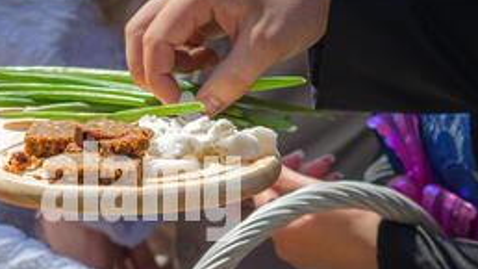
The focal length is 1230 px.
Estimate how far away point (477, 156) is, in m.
1.256
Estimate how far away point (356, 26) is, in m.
0.972
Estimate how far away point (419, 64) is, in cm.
99.2
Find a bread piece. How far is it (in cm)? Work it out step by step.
Location: (91, 169)
Edges: (43, 167), (139, 171)
Apparent span = sqrt((139 - 43)^2 + (171 - 167)^2) = 96 px
Real span: about 6.9 cm
Distance from the camera = focal length * real span / apparent span = 1230 * 6.9 / 96 = 88.4 cm
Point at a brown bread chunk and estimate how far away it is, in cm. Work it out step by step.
Location: (117, 138)
Edges: (84, 130), (149, 143)
Apparent span = sqrt((149 - 84)^2 + (143 - 130)^2) = 66 px
Real span: about 4.9 cm
Distance from the camera = focal length * real span / apparent span = 1230 * 4.9 / 66 = 91.3 cm
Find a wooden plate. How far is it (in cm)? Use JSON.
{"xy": [86, 199], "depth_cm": 85.2}
